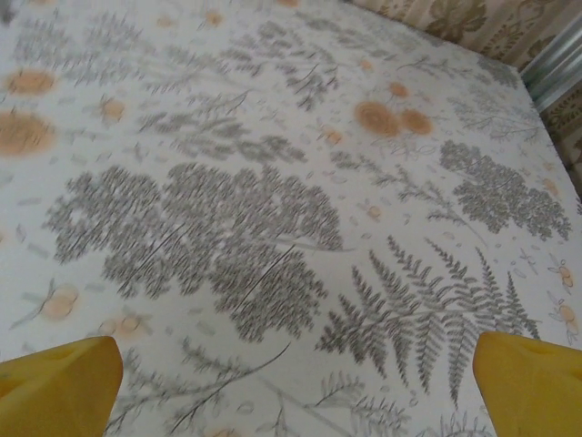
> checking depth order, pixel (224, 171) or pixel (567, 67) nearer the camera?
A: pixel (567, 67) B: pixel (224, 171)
B: pixel (224, 171)
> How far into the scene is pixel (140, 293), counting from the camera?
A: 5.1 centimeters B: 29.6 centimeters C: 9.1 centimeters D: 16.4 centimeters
D: 16.4 centimeters
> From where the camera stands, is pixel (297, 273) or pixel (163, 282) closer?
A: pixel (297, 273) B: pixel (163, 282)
B: pixel (163, 282)
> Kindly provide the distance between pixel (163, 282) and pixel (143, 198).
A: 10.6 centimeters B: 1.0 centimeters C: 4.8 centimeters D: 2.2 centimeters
C: 4.8 centimeters
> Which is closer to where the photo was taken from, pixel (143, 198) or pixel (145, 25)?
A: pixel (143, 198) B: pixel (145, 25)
A: pixel (143, 198)
